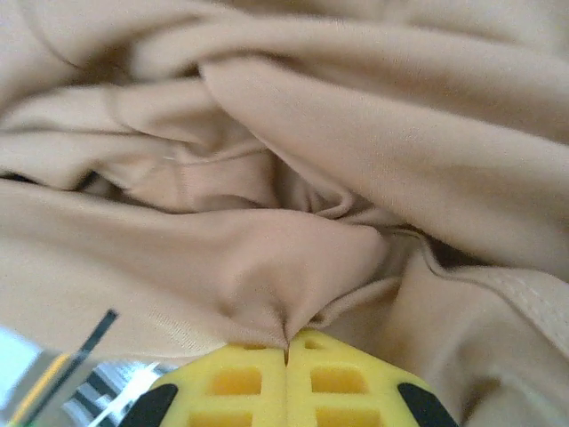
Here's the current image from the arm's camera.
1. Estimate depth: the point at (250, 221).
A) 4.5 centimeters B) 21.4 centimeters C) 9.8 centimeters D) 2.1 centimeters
C
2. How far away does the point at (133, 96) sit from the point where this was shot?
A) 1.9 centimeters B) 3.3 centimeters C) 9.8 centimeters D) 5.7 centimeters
C
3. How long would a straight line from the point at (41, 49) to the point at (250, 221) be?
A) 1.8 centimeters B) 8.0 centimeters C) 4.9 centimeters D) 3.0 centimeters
B
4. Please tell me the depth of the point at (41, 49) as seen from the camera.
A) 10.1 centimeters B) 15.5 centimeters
A
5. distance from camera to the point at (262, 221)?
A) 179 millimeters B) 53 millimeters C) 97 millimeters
C
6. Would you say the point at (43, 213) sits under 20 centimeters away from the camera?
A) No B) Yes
B
